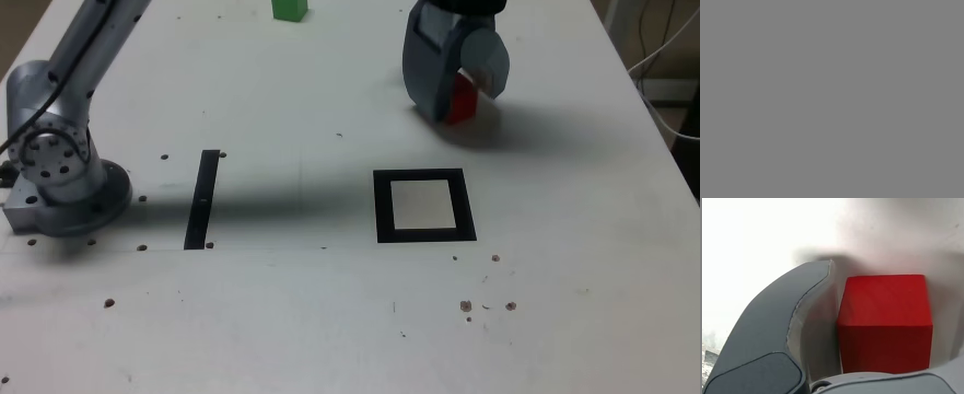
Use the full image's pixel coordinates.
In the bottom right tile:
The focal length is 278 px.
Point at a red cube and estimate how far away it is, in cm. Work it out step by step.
Position in the image: (885, 321)
Endpoints: (838, 323), (932, 323)
Size in pixels = 932 − 838 = 94 px
Physical size ≈ 3.7 cm
Distance from the camera = focal length × physical size ÷ size in pixels = 278 × 3.7 ÷ 94 = 10.9 cm
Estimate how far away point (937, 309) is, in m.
0.150
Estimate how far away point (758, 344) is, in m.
0.079
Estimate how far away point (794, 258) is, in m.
0.148
